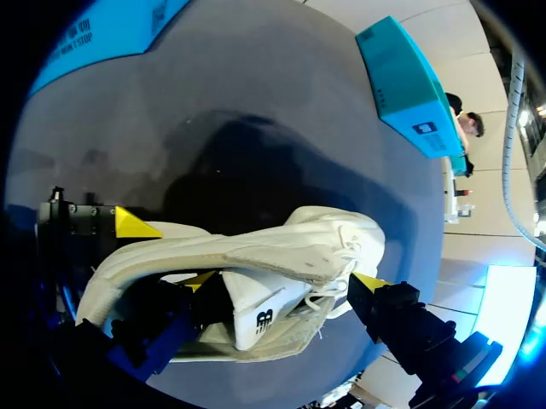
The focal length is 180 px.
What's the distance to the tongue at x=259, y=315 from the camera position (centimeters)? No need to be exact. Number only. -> 7
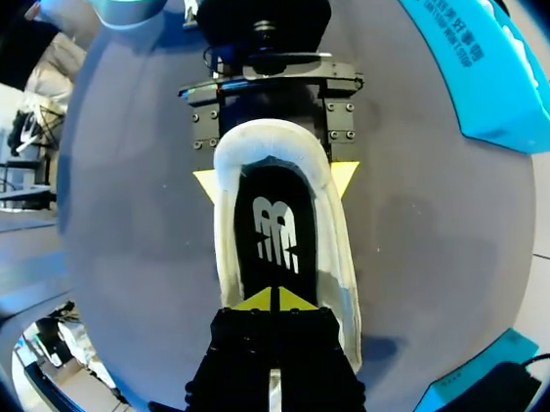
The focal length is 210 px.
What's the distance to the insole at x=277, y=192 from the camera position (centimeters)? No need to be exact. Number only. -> 14
